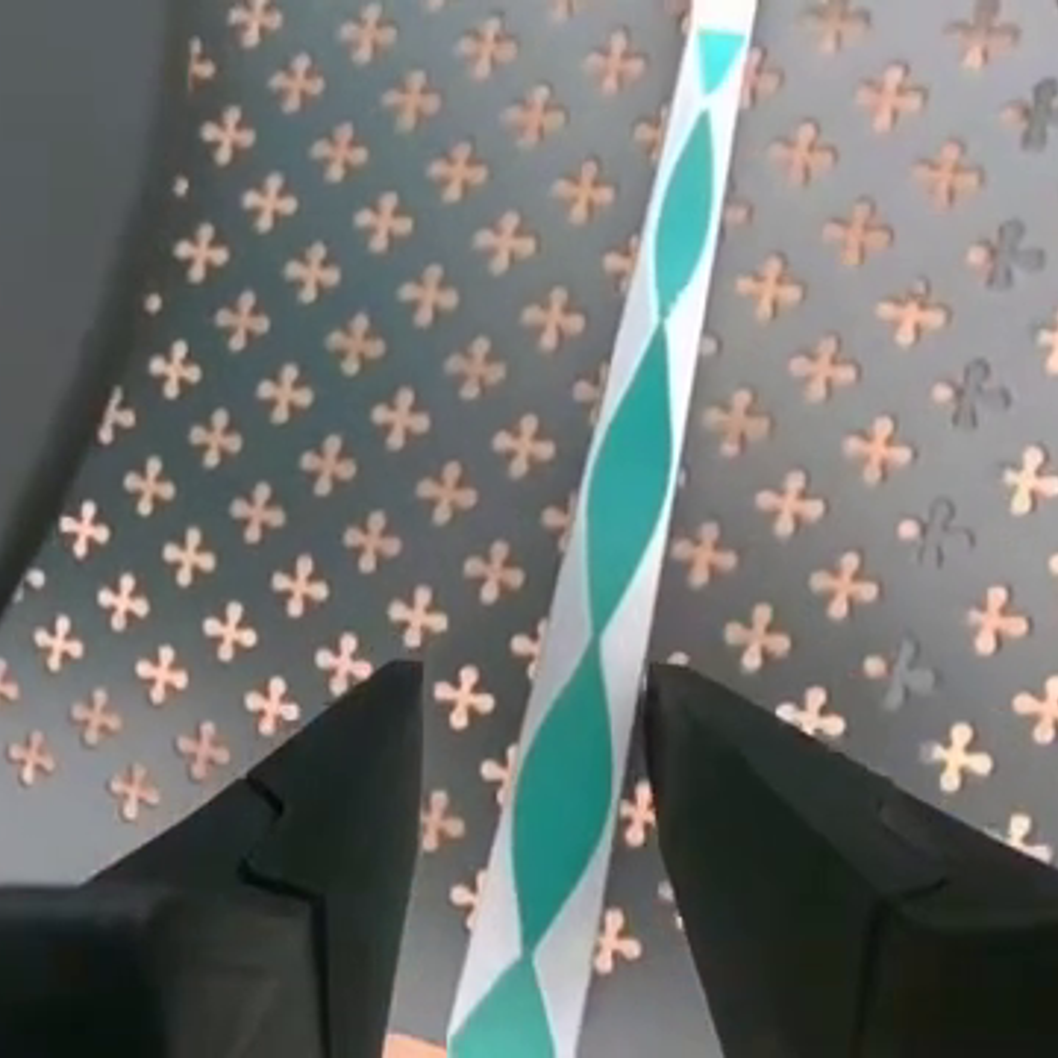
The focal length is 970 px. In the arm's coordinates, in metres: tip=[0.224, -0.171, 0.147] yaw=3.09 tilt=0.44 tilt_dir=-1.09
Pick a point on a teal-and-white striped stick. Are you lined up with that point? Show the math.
Teal-and-white striped stick: pixel (624, 492)
Going straight down, the gripper lands at: (570, 687)
Offset right in the image ≈ 0.007 m
Offset up in the image ≈ 0.023 m
Image right, in the arm's axes = (cos(yaw), sin(yaw)) = (cos(3.09), sin(3.09)) = (-0.999, 0.052)
Image up, in the arm's axes = (-sin(yaw), cos(yaw)) = (-0.052, -0.999)
Move = offset right × image right + offset up × image up = 0.007 × (-0.999, 0.052) + 0.023 × (-0.052, -0.999) = (-0.008, -0.023) m
Goal = tip + move = (0.224, -0.171) + (-0.008, -0.023) = (0.216, -0.194) m
Length of the move = √((-0.008)² + (-0.023)²) = 0.024 m
Lined up (within 0.02 m)? 0.024 ≥ 0.02, so no
